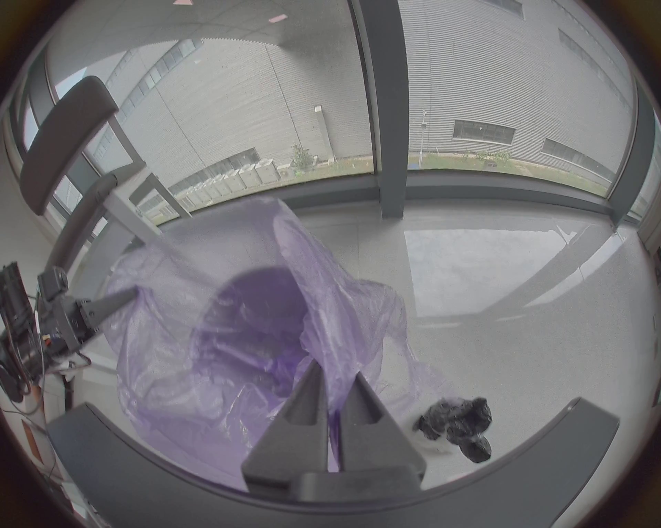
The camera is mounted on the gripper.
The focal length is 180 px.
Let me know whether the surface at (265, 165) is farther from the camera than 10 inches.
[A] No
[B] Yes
[B] Yes
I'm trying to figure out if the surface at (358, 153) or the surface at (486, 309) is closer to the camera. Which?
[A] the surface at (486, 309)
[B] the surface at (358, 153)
[A] the surface at (486, 309)
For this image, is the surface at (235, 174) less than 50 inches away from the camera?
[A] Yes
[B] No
[A] Yes
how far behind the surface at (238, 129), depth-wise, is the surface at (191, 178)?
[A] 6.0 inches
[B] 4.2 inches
[A] 6.0 inches
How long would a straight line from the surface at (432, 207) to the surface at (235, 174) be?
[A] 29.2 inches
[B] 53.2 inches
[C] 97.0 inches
[A] 29.2 inches
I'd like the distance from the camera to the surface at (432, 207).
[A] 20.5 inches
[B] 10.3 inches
[A] 20.5 inches
